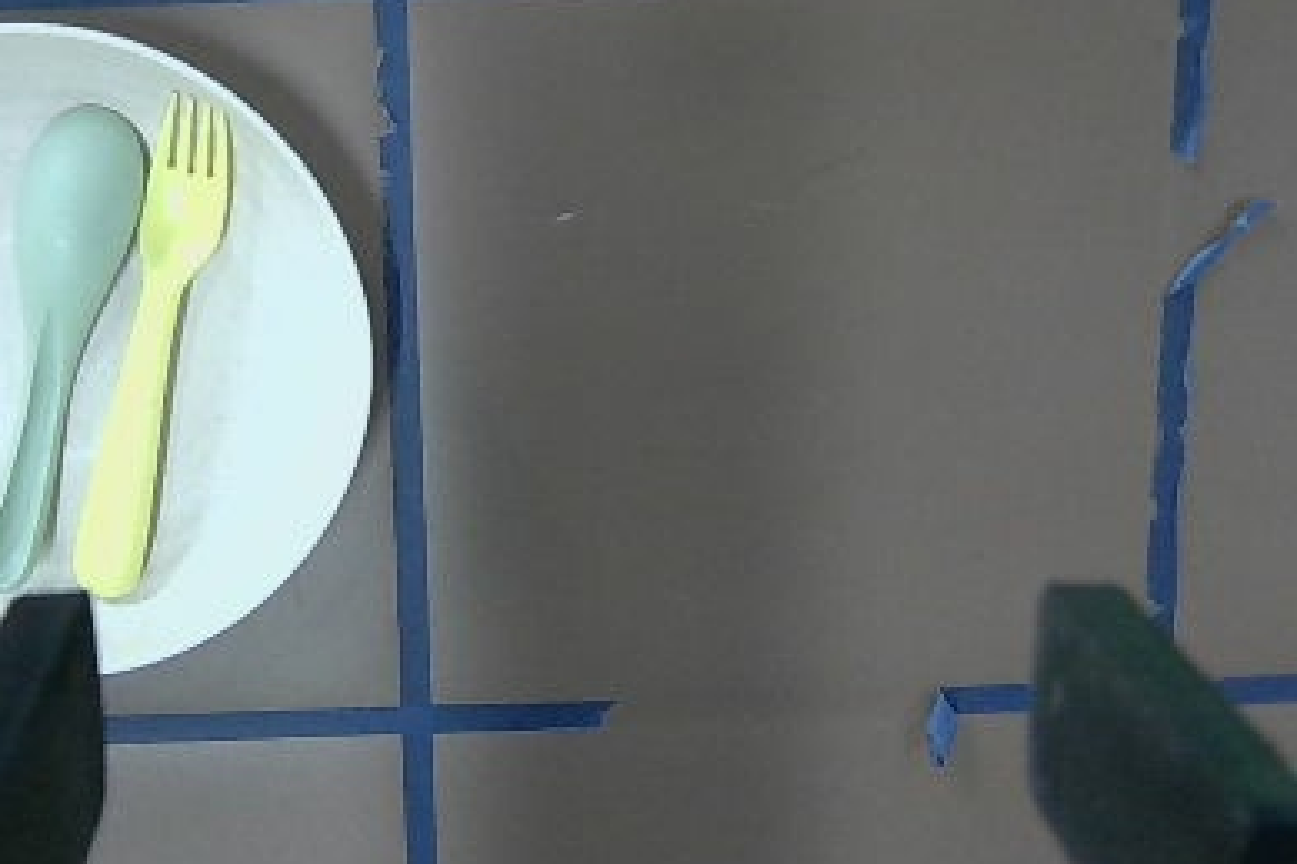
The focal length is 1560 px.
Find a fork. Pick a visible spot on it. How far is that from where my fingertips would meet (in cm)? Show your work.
Where the fingertips would meet: pixel (563, 627), depth ≈ 15.9 cm
Fork: pixel (191, 171), depth ≈ 46.2 cm
Forward = object depth − fingertip depth = 46.2 − 15.9 = 30.3 cm
Right of the fingertips ≈ -8.8 cm
Down from the fingertips ≈ -6.1 cm
Total distance = √(forward² + right² + down²) = √(30.3² + (-8.8)² + (-6.1)²) = 32.1 cm
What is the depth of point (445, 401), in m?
0.488
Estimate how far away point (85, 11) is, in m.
0.467
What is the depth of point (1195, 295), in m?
0.476
